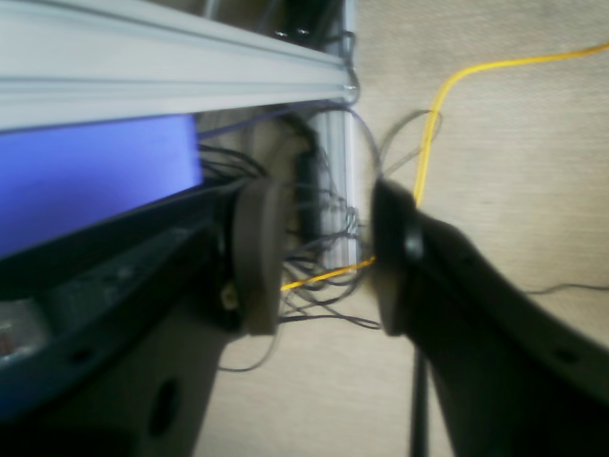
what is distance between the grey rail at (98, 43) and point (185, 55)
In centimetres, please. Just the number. 5.4
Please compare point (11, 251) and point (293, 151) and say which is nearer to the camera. point (11, 251)
